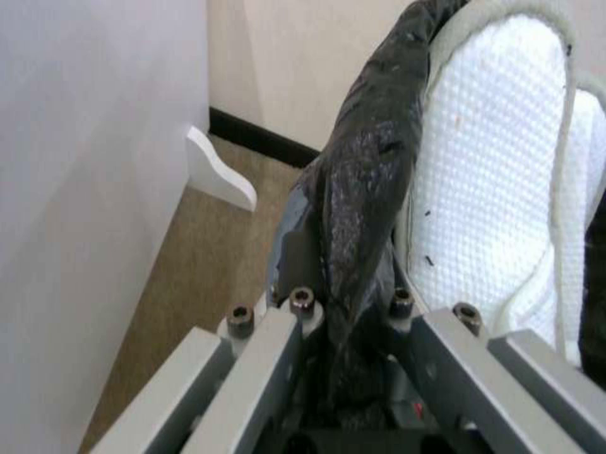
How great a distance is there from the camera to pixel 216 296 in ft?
1.692

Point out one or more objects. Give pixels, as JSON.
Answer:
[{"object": "slipper", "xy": [492, 177]}]

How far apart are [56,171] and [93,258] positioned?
0.327ft

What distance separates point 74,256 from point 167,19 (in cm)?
21.2

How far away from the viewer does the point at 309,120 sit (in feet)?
1.958

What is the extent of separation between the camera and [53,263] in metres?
0.249

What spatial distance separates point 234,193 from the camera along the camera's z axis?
1.891ft

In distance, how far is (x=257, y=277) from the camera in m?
0.552

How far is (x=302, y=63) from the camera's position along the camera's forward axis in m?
0.518

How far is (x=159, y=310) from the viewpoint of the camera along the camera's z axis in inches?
18.87

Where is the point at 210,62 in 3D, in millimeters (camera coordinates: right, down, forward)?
(-162, -217, 553)

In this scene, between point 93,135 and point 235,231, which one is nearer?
point 93,135

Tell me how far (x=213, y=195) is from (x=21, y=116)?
39.7 cm

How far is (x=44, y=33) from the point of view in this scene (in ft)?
0.628

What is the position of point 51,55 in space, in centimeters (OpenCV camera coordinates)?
(-16.2, -8.2, 20.0)

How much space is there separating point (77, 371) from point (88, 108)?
0.215 meters

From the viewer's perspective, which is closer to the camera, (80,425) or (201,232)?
(80,425)

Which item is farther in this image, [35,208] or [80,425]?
[80,425]
